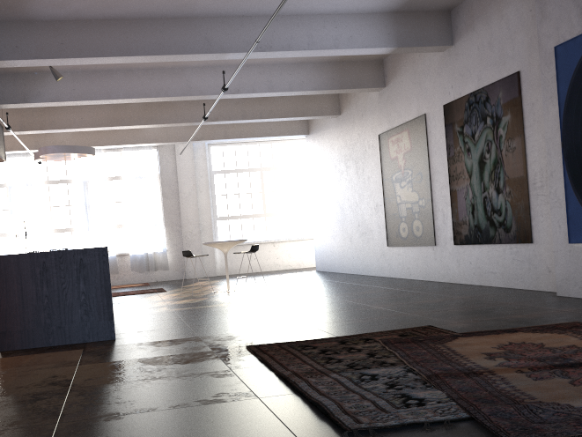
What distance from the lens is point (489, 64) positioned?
10.4m

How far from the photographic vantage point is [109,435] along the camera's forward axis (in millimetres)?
3748

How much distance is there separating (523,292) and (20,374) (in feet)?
19.6

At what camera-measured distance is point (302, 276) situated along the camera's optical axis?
17933 mm

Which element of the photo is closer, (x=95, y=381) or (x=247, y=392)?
(x=247, y=392)

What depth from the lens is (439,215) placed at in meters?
12.3

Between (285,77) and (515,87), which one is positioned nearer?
(515,87)

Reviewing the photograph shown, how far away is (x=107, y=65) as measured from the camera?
1292cm

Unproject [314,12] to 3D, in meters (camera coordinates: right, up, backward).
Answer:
(0.32, 2.84, -10.95)

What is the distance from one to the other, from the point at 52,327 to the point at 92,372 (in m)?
2.19

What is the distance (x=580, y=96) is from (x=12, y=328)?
6.22m

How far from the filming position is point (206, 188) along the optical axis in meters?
22.0

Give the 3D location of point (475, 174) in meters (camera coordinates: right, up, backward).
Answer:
(2.58, 0.62, -10.99)

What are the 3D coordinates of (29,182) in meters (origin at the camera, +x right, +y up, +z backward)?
(-7.04, 0.96, -20.97)

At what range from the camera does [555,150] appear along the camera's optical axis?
8624mm

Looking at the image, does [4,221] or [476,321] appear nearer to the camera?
[476,321]

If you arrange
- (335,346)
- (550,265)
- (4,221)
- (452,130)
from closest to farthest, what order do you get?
(335,346), (550,265), (452,130), (4,221)

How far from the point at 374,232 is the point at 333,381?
1096cm

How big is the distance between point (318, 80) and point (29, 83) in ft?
16.2

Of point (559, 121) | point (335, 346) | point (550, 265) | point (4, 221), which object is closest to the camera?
point (335, 346)

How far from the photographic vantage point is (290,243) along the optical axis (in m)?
22.6

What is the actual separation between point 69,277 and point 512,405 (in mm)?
5462

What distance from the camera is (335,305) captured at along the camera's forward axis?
32.2 feet
